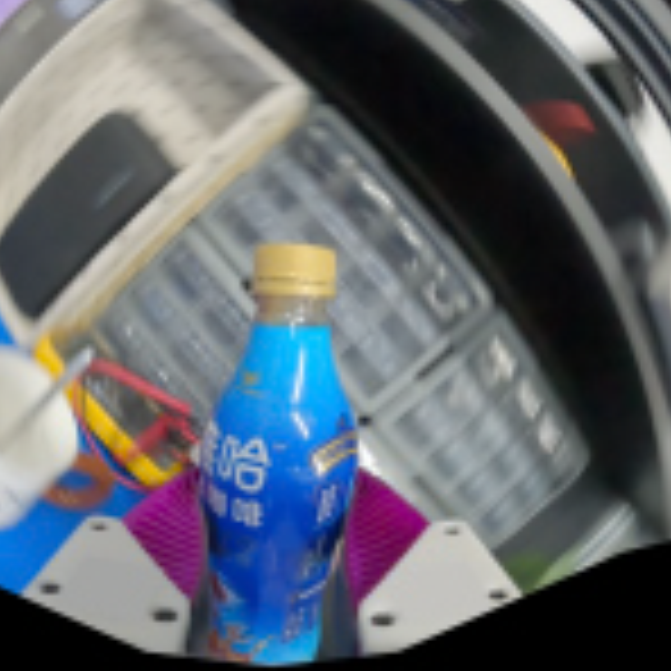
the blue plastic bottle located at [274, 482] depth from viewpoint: 9.9 centimetres
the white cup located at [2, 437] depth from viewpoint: 16.3 centimetres
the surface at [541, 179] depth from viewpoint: 25.7 centimetres
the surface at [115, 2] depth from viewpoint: 24.7 centimetres
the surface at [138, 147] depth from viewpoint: 27.5 centimetres
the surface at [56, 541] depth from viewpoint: 20.1 centimetres
